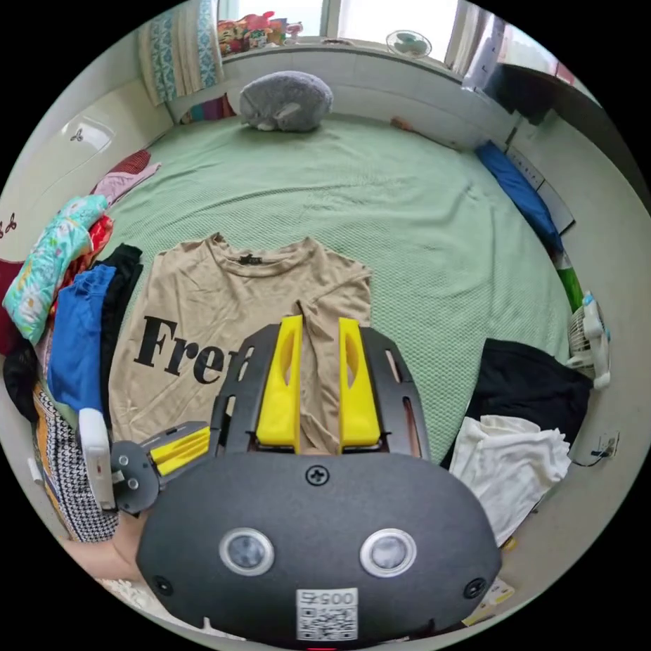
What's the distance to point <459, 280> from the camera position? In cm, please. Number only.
31.4
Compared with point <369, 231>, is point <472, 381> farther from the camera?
Nope
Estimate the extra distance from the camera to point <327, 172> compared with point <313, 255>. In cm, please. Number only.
10.9
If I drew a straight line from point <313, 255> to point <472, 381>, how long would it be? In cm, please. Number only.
33.0
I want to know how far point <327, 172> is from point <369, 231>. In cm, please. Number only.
25.5
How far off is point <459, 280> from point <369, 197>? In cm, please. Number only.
26.7
